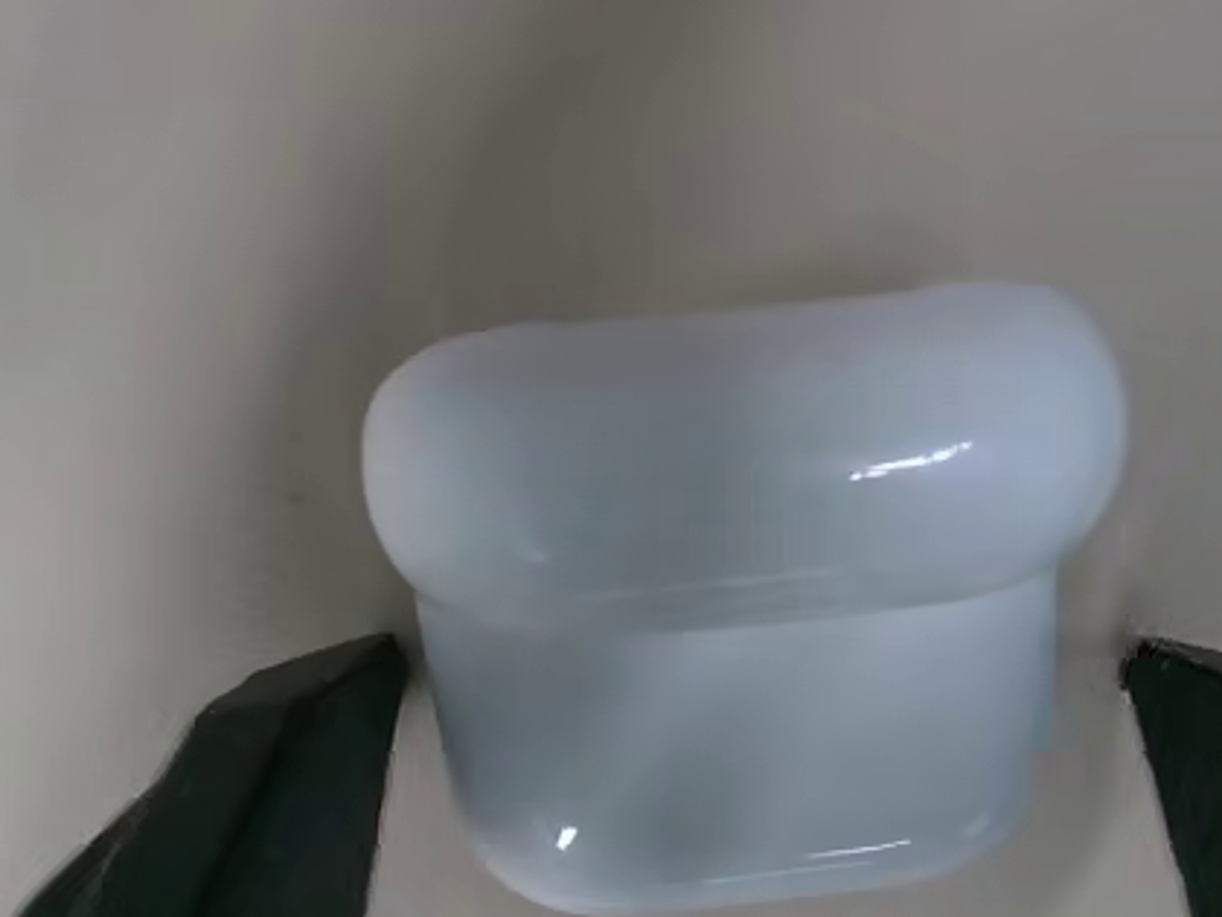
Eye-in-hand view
[request] I'm curious how wide the white case is.
[reply] approximately 4.8 cm
[request] depth of the white case
[reply] approximately 7.5 cm
